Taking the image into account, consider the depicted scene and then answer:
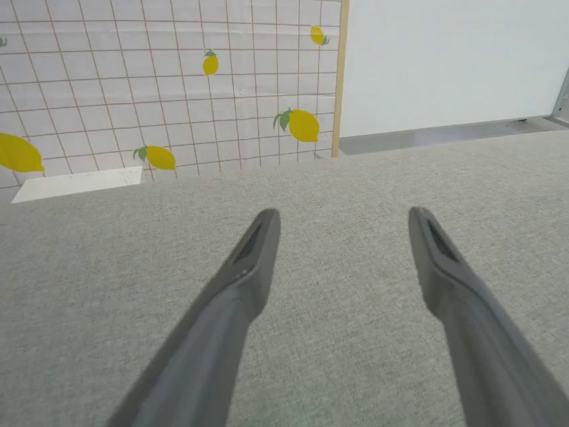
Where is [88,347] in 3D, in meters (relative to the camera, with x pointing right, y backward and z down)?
(-0.087, -0.161, 0.060)

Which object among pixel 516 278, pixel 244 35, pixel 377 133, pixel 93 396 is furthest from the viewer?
pixel 377 133

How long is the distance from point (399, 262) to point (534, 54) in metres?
1.444

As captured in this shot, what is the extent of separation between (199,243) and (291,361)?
10.0 cm

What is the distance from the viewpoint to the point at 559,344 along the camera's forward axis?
143mm

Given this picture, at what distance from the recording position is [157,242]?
0.220 m

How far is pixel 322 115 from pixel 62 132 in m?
0.557

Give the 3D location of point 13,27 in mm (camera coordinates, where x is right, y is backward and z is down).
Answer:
(-458, -583, -314)

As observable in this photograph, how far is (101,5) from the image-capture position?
0.596 metres

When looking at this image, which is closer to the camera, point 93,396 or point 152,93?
point 93,396

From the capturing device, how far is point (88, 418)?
13.4cm

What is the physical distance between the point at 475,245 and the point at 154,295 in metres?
0.193

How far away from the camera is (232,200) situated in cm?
26.3

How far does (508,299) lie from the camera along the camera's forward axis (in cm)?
16.5

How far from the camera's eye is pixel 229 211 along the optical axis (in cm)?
24.9

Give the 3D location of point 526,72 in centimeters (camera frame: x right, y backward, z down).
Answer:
(95.6, -115.4, -56.2)

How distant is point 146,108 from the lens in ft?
2.348

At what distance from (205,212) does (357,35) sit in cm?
86.8

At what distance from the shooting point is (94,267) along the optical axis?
0.669 ft

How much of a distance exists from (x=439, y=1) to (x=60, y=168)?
3.586 ft

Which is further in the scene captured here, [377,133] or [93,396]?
[377,133]

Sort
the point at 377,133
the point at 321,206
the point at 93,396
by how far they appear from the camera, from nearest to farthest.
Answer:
the point at 93,396 < the point at 321,206 < the point at 377,133

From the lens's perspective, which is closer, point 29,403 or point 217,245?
point 29,403
